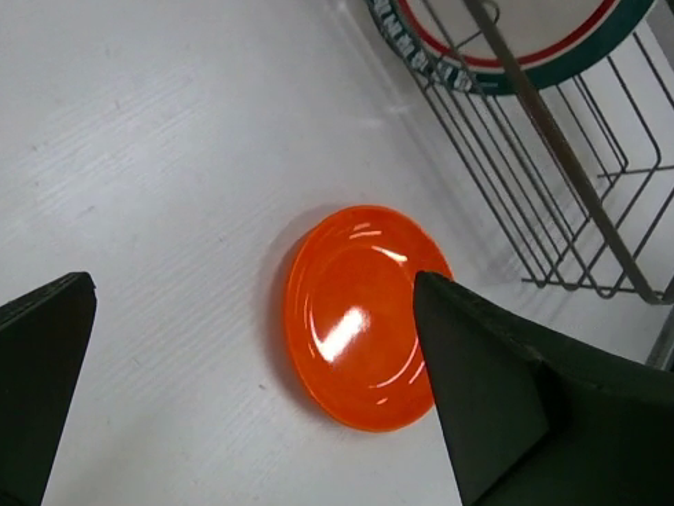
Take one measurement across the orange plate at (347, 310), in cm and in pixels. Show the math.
True span ≈ 14.7 cm
Opposite edges: (348, 425), (378, 207)
Apparent span = √((378 - 348)² + (425 - 207)²) = 220 px
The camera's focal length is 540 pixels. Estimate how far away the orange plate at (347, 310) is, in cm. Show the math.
Distance = focal length · true span / apparent span = 540 · 14.7 / 220 = 36.1 cm
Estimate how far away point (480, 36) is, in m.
0.385
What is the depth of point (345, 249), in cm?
37.2
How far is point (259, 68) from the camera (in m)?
0.372
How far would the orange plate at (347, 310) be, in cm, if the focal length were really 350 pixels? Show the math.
Distance = focal length · true span / apparent span = 350 · 14.7 / 220 = 23.4 cm
